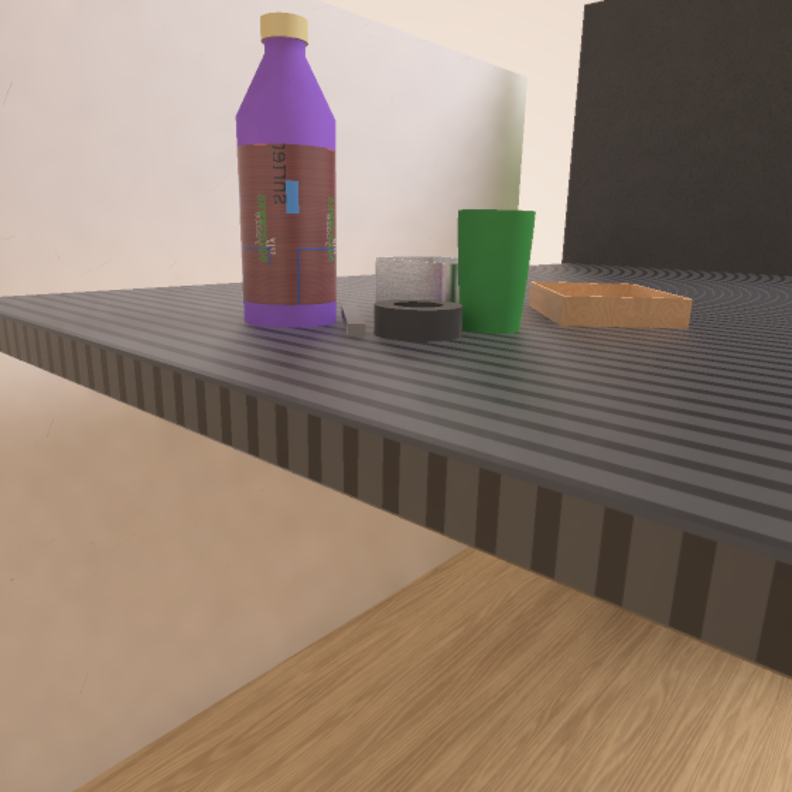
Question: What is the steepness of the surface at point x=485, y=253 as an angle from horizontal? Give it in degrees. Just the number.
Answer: 86

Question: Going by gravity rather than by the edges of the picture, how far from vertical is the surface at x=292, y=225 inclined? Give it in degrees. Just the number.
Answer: 0

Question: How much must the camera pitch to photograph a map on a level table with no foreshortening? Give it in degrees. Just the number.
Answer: 75

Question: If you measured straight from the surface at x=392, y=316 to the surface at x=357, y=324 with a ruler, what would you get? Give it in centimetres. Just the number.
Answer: 2.6

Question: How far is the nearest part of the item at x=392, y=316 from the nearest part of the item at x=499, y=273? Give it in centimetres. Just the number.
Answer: 0.8

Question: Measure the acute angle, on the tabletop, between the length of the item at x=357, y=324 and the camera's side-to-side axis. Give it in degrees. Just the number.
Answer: 83

